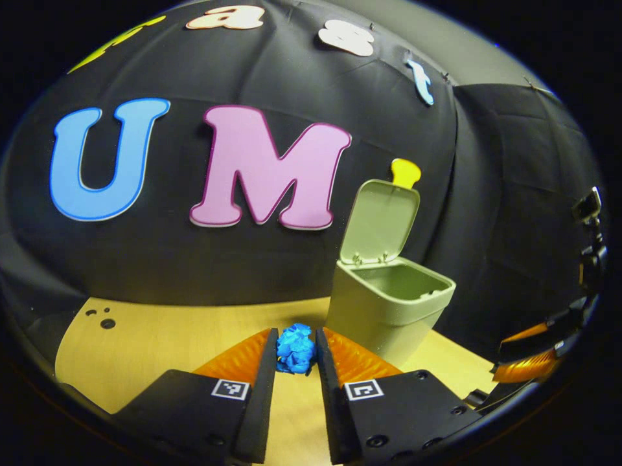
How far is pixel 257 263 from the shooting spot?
524 millimetres

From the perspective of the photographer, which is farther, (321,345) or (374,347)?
(374,347)

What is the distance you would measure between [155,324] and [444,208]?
120.3 cm

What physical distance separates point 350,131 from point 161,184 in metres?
0.480

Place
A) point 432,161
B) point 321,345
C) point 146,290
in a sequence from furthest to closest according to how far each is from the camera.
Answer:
point 432,161 > point 146,290 > point 321,345

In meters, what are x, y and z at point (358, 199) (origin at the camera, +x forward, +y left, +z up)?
(0.379, -0.090, 0.073)

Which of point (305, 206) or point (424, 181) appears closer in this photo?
point (305, 206)

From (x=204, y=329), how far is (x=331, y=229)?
18.30 inches

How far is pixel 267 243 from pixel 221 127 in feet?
1.093

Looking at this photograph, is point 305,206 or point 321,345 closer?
point 321,345

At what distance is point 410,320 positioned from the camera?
26.0 centimetres

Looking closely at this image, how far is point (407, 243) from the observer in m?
0.775

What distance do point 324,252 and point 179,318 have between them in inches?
18.87

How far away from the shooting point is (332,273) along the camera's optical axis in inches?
25.50

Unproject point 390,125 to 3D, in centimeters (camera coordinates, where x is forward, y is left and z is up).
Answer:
(53.6, -25.5, 38.0)

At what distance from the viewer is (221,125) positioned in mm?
346

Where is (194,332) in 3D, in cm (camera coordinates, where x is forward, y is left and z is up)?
(40.6, 29.1, -28.9)

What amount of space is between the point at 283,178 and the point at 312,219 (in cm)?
14.4

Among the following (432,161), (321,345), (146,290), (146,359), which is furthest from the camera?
(432,161)

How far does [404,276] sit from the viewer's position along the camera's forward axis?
1.526ft

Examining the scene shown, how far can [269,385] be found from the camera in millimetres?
70

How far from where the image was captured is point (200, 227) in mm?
419

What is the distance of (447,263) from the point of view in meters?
0.805
